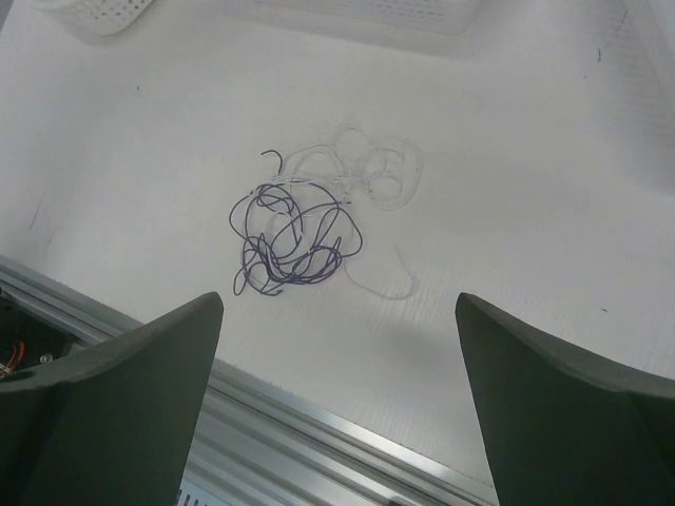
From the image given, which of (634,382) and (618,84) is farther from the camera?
(618,84)

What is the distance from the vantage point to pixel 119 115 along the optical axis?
534 mm

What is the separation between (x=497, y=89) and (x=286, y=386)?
37.1cm

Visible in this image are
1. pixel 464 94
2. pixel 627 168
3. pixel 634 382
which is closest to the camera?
pixel 634 382

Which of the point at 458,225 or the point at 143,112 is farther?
the point at 143,112

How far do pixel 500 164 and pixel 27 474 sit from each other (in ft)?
1.358

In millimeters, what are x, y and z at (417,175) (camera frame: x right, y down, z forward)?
(80, -85, 419)

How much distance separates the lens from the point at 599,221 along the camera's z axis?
0.369 m

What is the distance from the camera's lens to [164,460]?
4.08 inches

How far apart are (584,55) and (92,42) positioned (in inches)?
24.26

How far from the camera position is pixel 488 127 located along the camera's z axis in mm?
408

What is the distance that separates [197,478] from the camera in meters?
0.430

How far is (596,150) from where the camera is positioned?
0.379m

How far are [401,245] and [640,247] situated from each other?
21.0cm

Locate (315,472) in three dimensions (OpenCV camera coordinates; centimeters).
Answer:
(-2.2, 21.0, 40.1)

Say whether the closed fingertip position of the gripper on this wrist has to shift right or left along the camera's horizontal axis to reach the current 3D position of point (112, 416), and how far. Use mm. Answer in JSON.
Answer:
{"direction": "left", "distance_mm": 43}

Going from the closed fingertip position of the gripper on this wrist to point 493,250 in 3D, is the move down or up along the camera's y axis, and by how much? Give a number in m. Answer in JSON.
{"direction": "up", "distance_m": 0.025}

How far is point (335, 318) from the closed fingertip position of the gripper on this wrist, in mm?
273

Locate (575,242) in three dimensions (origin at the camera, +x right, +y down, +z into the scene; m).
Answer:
(0.215, -0.014, 0.372)

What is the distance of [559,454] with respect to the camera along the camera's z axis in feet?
0.262

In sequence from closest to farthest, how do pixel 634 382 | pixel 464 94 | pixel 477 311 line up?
pixel 634 382 → pixel 477 311 → pixel 464 94

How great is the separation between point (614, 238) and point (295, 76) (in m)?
0.370

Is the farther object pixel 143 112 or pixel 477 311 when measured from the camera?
pixel 143 112

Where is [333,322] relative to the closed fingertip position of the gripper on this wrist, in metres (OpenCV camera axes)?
(-0.004, 0.047, 0.270)

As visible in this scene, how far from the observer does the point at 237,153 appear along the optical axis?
0.478 meters

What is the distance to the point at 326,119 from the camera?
45.6cm

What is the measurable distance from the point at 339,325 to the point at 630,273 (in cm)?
26.8
